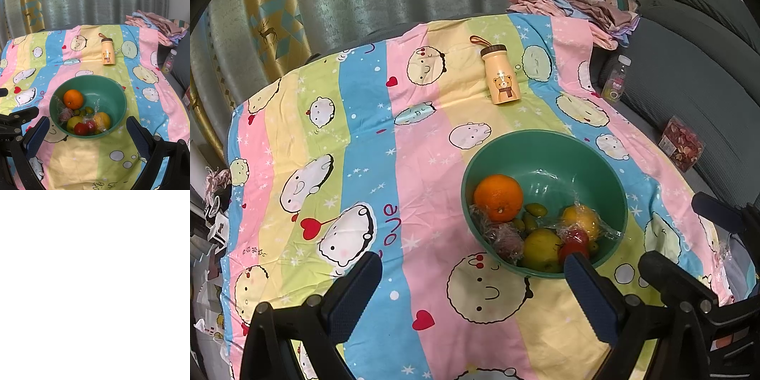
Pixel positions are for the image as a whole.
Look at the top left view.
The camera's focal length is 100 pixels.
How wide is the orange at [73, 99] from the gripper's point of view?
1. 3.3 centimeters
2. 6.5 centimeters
2
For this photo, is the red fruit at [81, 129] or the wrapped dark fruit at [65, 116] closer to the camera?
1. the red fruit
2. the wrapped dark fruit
1
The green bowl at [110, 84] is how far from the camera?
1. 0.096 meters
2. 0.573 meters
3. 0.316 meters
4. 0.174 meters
3
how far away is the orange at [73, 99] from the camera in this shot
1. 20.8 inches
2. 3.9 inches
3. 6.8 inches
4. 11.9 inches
4
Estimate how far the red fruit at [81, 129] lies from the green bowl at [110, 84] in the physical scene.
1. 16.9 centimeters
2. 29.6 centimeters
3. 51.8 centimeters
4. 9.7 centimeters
1
